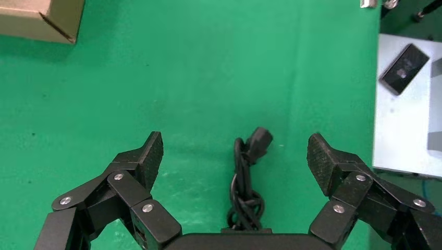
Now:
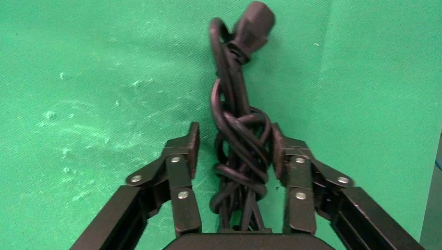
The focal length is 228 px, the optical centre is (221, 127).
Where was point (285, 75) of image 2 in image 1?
[265, 171]
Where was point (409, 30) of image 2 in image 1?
[344, 140]
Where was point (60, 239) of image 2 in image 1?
out of view
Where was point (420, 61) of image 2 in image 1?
hidden
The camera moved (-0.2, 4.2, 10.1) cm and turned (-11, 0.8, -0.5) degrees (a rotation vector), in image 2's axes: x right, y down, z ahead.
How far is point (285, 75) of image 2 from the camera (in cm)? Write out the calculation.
Same point in image 1: (265, 171)
Lens distortion: small
Without the rotation = (265, 171) rotated by (11, -0.8, 0.5) degrees = (261, 127)
Shift in y = 127 - 75 = 52 px
Pixels from centre = 127 - 127 = 0 px
Depth = (focal length · move down - pixels from centre · move ahead) / shift = (228 · 4.2 - 0 · 10.1) / 52 = (957.6 - 0) / 52 = 957.6 / 52 = 18.4 cm
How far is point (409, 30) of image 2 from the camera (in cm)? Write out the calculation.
Same point in image 1: (344, 140)
Lens distortion: small
Without the rotation = (344, 140) rotated by (11, -0.8, 0.5) degrees = (341, 97)
Shift in x = 341 - 409 = -68 px
Pixels from centre = 341 - 221 = 120 px
Depth = (focal length · move right - pixels from centre · move ahead) / shift = (228 · (-0.2) - 120 · 10.1) / (-68) = (-45.6 - 1212) / (-68) = -1257.6 / (-68) = 18.5 cm
